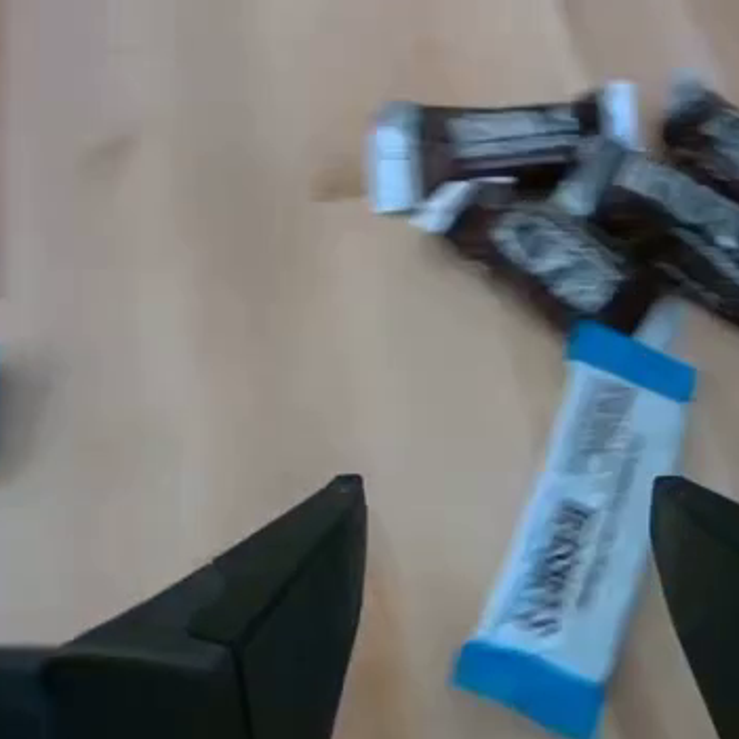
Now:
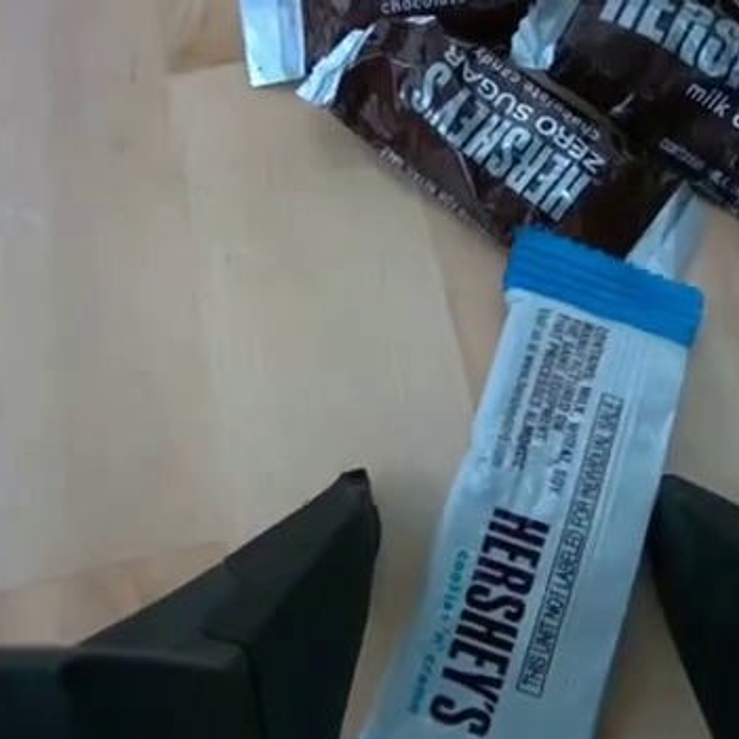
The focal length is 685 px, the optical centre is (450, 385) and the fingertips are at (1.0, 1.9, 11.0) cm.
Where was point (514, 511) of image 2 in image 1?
[574, 502]
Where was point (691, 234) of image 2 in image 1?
[680, 323]
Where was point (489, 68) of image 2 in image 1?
[550, 215]
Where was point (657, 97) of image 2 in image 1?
[657, 235]
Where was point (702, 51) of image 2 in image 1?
[686, 207]
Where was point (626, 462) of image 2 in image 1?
[645, 473]
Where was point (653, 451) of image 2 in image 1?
[663, 467]
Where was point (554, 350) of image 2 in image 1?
[603, 402]
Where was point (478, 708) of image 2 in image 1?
[549, 619]
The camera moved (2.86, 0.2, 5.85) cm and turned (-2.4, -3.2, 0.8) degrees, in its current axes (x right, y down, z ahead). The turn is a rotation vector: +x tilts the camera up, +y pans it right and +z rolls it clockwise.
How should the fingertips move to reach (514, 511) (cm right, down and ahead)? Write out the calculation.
In image 1: (574, 502)
Lens distortion: small
Without the rotation = (574, 502) rotated by (2.4, 3.2, -0.8) degrees = (614, 472)
Disparity in x = 614 - 514 = 100 px
Pixels from centre = 614 - 450 = 164 px
Depth = (focal length × move right - pixels from centre × move ahead) / disparity = (685 × 2.86 - 164 × 5.85) / 100 = (1959.1 - 959.4) / 100 = 999.7 / 100 = 10.0 cm
Right of the camera = (x - centre x) × depth / focal length = (514 - 450) × 10.0 / 685 = 0.9 cm
Down from the camera = (y - centre y) × depth / focal length = (511 - 385) × 10.0 / 685 = 1.8 cm
Offset = (right, down, depth) - fingertips = (0.9, 1.8, 10.0) - (1.0, 1.9, 11.0) = (-0.1, -0.1, -1.0) cm
Would closing now pinch that exact spot? yes
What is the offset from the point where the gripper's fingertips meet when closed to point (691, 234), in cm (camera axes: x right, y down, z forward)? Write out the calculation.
In image 1: (680, 323)
Lens distortion: small
Without the rotation = (680, 323) rotated by (2.4, 3.2, -0.8) degrees = (724, 289)
Disparity in y = 289 - 234 = 55 px
Pixels from centre = 289 - 385 = -96 px
Depth = (focal length × move down - pixels from centre × move ahead) / disparity = (685 × 0.2 - (-96) × 5.85) / 55 = (137 - (-561.6)) / 55 = 698.6 / 55 = 12.7 cm
Right of the camera = (x - centre x) × depth / focal length = (691 - 450) × 12.7 / 685 = 4.5 cm
Down from the camera = (y - centre y) × depth / focal length = (234 - 385) × 12.7 / 685 = -2.8 cm
Offset = (right, down, depth) - fingertips = (4.5, -2.8, 12.7) - (1.0, 1.9, 11.0) = (3.5, -4.7, 1.7) cm
Would closing now pinch that exact spot? no
